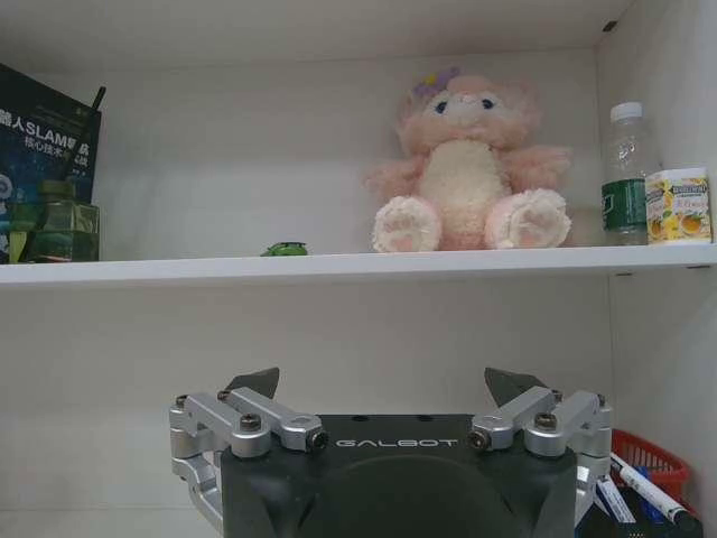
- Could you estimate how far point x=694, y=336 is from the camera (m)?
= 0.463
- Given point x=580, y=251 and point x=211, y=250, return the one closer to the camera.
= point x=580, y=251
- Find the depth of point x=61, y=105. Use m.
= 0.616
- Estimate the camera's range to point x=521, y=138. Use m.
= 0.553
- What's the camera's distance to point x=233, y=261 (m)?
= 0.419
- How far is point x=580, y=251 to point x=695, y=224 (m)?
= 0.135
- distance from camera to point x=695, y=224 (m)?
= 0.431
